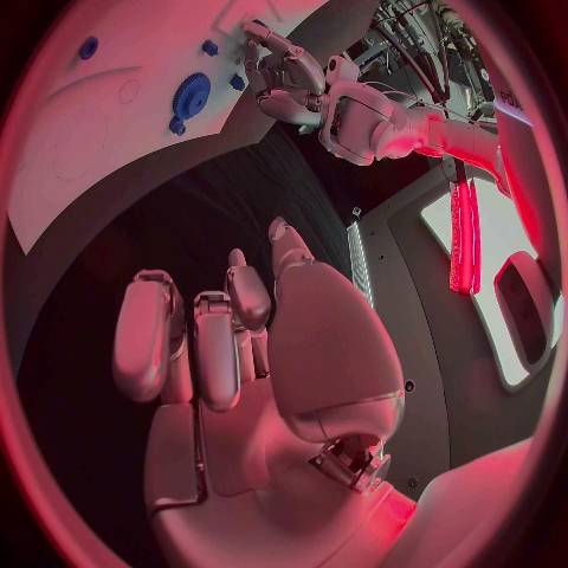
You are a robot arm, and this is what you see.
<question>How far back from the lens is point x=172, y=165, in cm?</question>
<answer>Point x=172, y=165 has a depth from the camera of 24.4 centimeters.</answer>
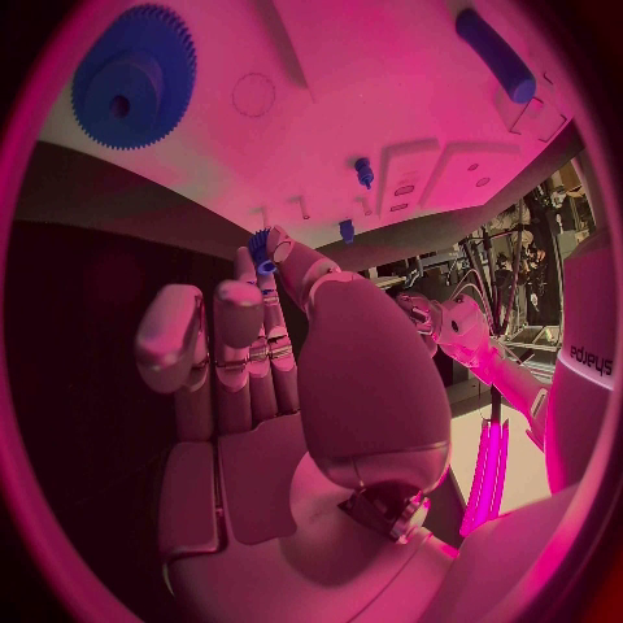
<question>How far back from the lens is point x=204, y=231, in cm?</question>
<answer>Point x=204, y=231 has a depth from the camera of 18.5 centimeters.</answer>
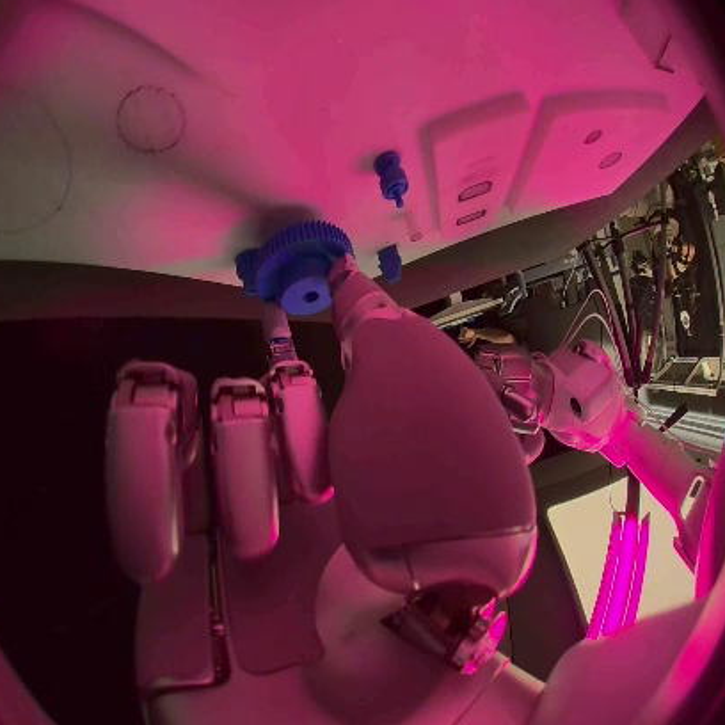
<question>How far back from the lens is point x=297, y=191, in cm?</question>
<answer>Point x=297, y=191 has a depth from the camera of 10.4 centimeters.</answer>
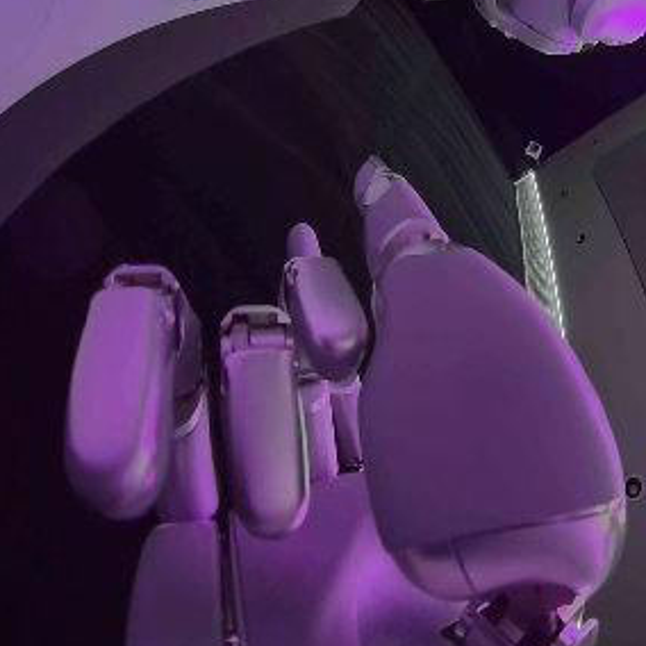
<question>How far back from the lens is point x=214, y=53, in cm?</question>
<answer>Point x=214, y=53 has a depth from the camera of 31.6 centimeters.</answer>
